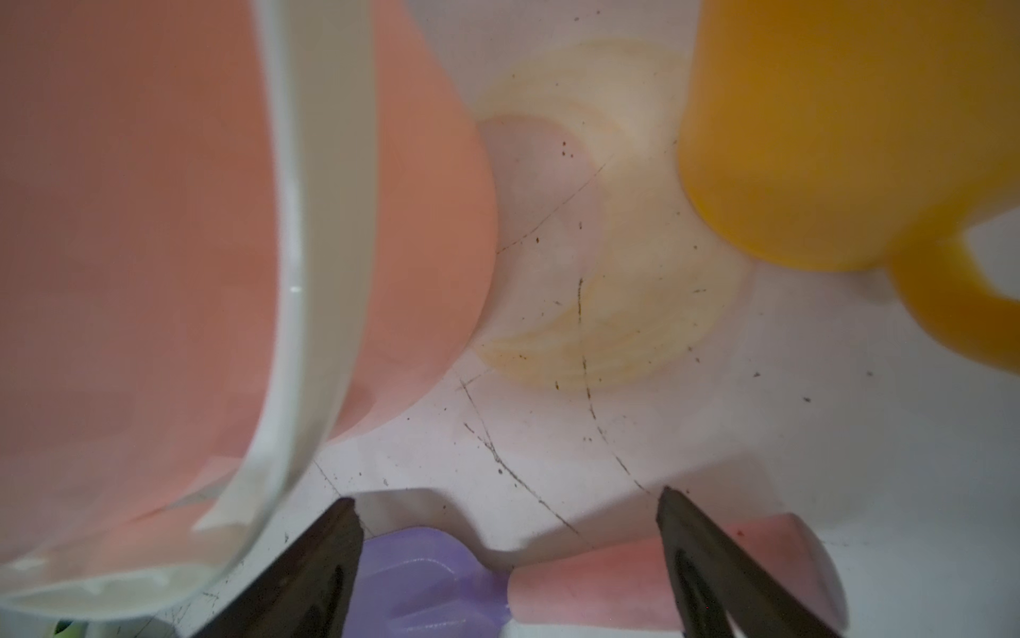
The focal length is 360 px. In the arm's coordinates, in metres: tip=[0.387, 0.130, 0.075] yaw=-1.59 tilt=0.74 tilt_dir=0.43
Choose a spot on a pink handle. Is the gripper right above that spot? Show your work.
Pink handle: at (585, 586)
Where the gripper would land: (558, 468)
Gap right in the picture ≈ 0.014 m
Gap up in the picture ≈ -0.032 m
Picture right, in the arm's axes = (cos(yaw), sin(yaw)) = (cos(-1.59), sin(-1.59)) = (-0.019, -1.000)
Picture up, in the arm's axes = (-sin(yaw), cos(yaw)) = (1.000, -0.019)
Move = gap right × picture right + gap up × picture up = 0.014 × (-0.019, -1.000) + (-0.032) × (1.000, -0.019) = (-0.032, -0.013) m
Goal = tip + move = (0.387, 0.130) + (-0.032, -0.013) = (0.355, 0.117) m
Length of the move = √((-0.032)² + (-0.013)²) = 0.035 m
Lined up (within 0.02 m)? 0.035 ≥ 0.02, so no
